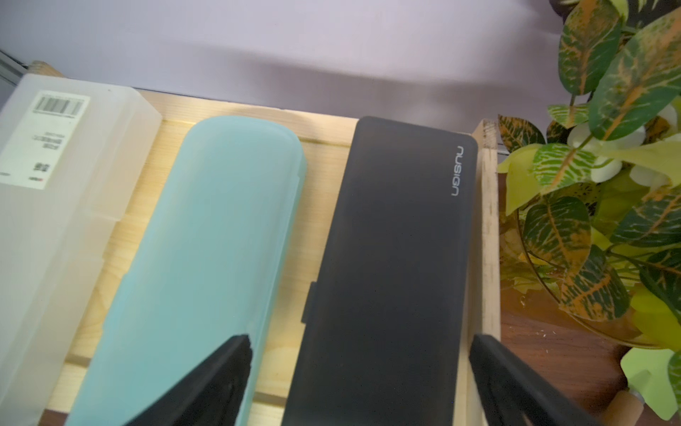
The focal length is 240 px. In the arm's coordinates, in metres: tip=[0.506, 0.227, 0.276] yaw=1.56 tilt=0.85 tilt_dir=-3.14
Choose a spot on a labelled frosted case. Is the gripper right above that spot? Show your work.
Labelled frosted case: at (79, 130)
Spot straight below the gripper: (350, 342)
Offset right in the image ≈ -0.168 m
Offset up in the image ≈ 0.108 m
Image right, in the arm's axes = (cos(yaw), sin(yaw)) = (cos(1.56), sin(1.56)) = (0.011, 1.000)
Image up, in the arm's axes = (-sin(yaw), cos(yaw)) = (-1.000, 0.011)
Move = offset right × image right + offset up × image up = -0.168 × (0.011, 1.000) + 0.108 × (-1.000, 0.011) = (-0.110, -0.167) m
Target = tip + move = (0.506, 0.227) + (-0.110, -0.167) = (0.396, 0.060) m
Length of the move = √((-0.110)² + (-0.167)²) = 0.200 m
Lined up (within 0.02 m)? 0.200 ≥ 0.02, so no
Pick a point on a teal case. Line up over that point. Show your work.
Teal case: at (197, 290)
Spot straight below the gripper: (350, 342)
Offset right in the image ≈ -0.084 m
Offset up in the image ≈ 0.023 m
Image right, in the arm's axes = (cos(yaw), sin(yaw)) = (cos(1.56), sin(1.56)) = (0.011, 1.000)
Image up, in the arm's axes = (-sin(yaw), cos(yaw)) = (-1.000, 0.011)
Move = offset right × image right + offset up × image up = -0.084 × (0.011, 1.000) + 0.023 × (-1.000, 0.011) = (-0.024, -0.084) m
Target = tip + move = (0.506, 0.227) + (-0.024, -0.084) = (0.482, 0.143) m
Length of the move = √((-0.024)² + (-0.084)²) = 0.087 m
Lined up before moving (within 0.02 m)? 0.087 ≥ 0.02, so no
